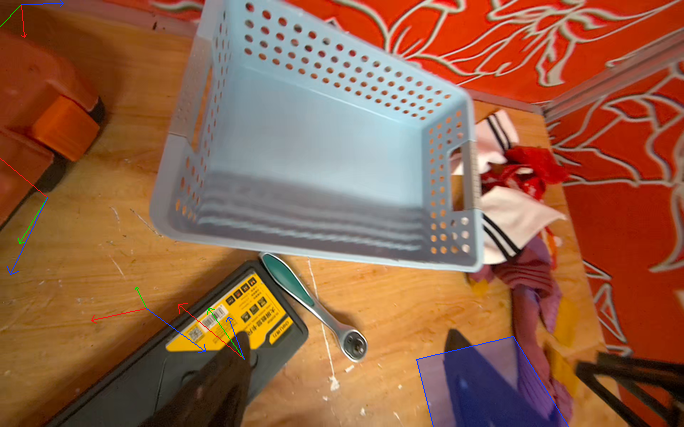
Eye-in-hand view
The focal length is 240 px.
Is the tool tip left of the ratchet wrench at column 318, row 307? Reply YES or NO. NO
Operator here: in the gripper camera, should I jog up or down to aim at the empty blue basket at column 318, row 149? up
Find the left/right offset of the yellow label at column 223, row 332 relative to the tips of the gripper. left 10.2 centimeters
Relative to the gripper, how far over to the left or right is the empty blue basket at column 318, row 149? left 3.3 centimeters
